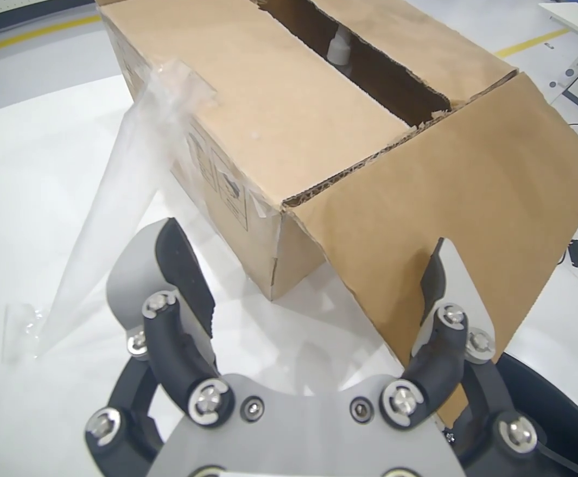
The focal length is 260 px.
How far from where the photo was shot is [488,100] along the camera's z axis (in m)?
0.180

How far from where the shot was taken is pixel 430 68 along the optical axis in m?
0.208

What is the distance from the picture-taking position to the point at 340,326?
0.253 metres

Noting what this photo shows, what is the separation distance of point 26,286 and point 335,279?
0.294m

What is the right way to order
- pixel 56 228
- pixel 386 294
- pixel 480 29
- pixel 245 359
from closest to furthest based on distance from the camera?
pixel 386 294 < pixel 245 359 < pixel 56 228 < pixel 480 29

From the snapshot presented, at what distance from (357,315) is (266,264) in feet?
0.418

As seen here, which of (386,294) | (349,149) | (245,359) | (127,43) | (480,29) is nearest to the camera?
(386,294)

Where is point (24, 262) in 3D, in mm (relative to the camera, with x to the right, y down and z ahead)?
(-254, 24, 251)

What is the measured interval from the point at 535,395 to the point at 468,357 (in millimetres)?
522

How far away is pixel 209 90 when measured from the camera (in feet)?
0.473

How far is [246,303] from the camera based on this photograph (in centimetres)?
25.6

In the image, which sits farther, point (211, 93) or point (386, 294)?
point (211, 93)

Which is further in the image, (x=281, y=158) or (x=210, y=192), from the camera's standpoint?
(x=210, y=192)

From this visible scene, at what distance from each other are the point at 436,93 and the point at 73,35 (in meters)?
2.235

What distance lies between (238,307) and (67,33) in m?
2.231

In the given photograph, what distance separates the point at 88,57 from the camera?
1407 mm

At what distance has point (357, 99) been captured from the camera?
0.160m

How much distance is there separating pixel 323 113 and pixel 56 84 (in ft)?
5.889

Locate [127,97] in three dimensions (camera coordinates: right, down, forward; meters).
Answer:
(-0.235, -0.204, 0.371)

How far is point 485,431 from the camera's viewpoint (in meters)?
0.061

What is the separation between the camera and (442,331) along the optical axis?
2.99 inches

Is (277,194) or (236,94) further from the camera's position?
(236,94)

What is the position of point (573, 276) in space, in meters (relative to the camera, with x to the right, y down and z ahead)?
(1.539, 0.214, 1.221)
